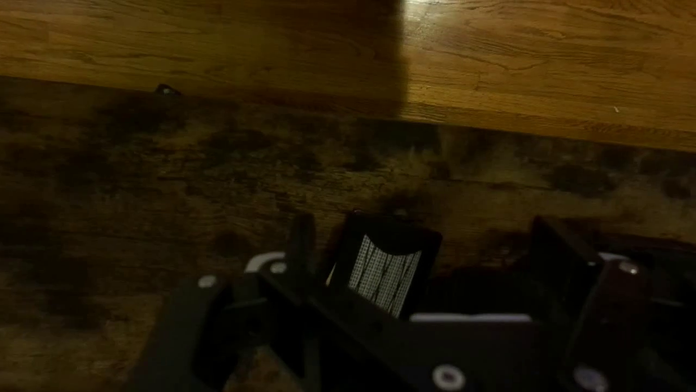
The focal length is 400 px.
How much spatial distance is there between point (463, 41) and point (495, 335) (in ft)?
3.728

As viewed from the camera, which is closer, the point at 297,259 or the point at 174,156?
the point at 297,259

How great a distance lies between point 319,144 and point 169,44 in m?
0.869

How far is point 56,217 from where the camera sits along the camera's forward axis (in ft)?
1.151

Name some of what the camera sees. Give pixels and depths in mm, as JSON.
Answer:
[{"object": "wooden floor", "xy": [543, 65], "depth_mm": 1130}]

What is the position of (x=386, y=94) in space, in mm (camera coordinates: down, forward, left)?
(-285, 1103, -100)

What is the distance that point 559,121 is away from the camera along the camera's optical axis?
1.170 m

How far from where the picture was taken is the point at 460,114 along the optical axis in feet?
3.726

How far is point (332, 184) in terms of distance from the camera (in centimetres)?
36.6

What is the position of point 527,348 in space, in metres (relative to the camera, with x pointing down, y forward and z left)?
(0.033, 0.087, -0.039)

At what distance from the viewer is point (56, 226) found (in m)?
0.352

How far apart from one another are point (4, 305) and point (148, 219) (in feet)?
0.506

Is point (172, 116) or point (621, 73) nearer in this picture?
point (172, 116)

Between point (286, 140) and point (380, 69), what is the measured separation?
2.633 ft

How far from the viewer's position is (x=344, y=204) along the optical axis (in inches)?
14.62

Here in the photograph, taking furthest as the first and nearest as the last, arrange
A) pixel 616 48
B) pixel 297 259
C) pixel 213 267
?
1. pixel 616 48
2. pixel 213 267
3. pixel 297 259

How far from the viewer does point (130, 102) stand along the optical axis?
1.105 ft

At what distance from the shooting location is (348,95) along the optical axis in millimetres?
1093
